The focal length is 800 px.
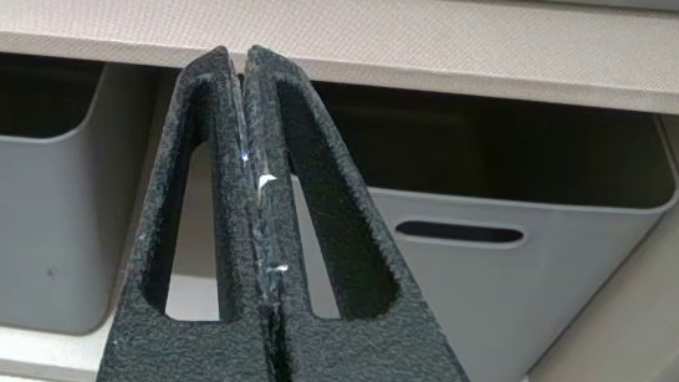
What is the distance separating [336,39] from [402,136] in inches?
17.90

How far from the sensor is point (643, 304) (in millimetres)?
626

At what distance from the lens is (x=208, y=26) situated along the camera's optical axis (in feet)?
1.40

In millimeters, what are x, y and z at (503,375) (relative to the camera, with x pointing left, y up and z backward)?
(-136, -157, -769)

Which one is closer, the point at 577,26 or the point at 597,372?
the point at 577,26

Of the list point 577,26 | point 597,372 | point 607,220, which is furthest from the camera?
point 597,372

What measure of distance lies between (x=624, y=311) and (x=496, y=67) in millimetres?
280

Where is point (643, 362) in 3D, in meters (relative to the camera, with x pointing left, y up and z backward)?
(-0.206, -0.116, -0.632)

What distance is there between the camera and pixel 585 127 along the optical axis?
68.4 cm

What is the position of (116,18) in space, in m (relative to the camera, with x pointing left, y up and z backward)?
(0.121, 0.094, -0.421)

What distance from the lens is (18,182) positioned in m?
0.53

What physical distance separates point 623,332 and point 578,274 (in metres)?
0.06

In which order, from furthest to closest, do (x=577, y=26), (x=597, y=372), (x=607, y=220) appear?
(x=597, y=372) > (x=607, y=220) > (x=577, y=26)

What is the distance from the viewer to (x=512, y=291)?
639 mm

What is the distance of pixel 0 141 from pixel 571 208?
1.202ft

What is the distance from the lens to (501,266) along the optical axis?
1.997ft

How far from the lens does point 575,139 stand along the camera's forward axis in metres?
0.69

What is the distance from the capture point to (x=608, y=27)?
0.47m

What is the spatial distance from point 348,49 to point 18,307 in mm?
432

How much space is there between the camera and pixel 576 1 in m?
0.47

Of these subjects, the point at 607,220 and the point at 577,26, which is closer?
the point at 577,26

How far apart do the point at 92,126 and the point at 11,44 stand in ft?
0.38
